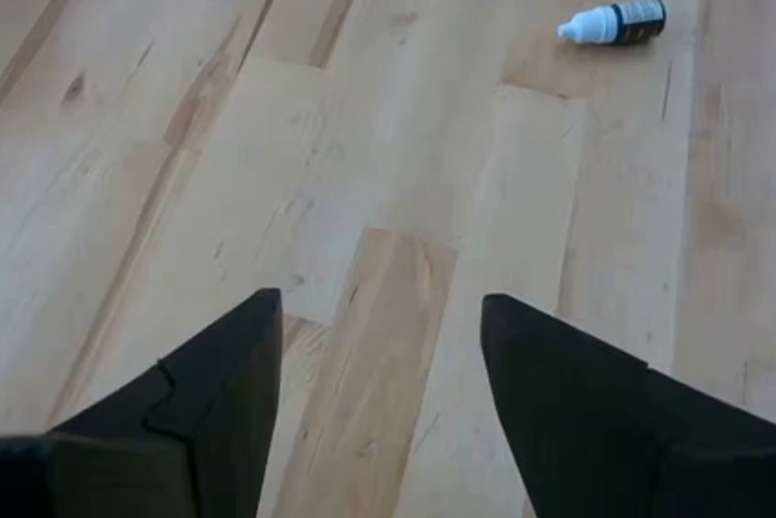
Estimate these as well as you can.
Query: Would the dark bottle @ (614, 22) remain out ahead of the end effector after it moves 0.08 m forward? (yes/no)
Result: yes
Query: For alignment with the dark bottle @ (614, 22), how should the TCP move across and up or down in its own frame (meters)?
Result: right: 0.127 m, then up: 0.045 m
